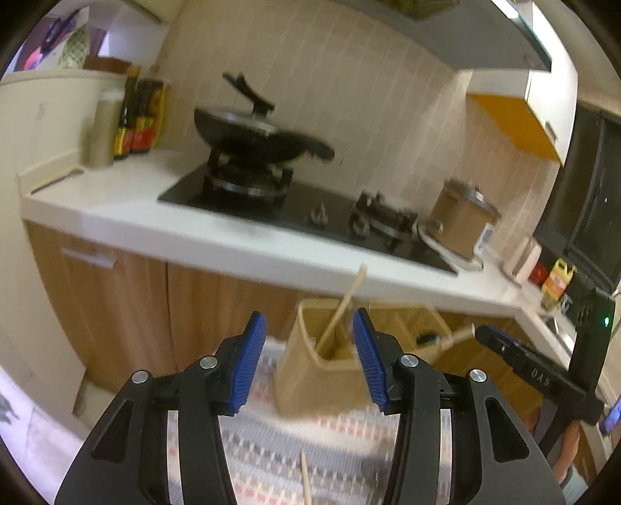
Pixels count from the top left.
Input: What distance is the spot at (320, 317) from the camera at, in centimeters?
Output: 22.9 cm
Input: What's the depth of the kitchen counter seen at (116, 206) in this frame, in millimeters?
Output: 287 mm
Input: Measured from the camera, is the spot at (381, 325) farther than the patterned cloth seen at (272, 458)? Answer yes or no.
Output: Yes
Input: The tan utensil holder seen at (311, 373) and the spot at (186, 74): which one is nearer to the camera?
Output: The tan utensil holder seen at (311, 373)
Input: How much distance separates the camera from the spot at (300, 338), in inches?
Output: 7.6 in
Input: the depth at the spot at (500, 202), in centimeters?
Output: 101.6 cm
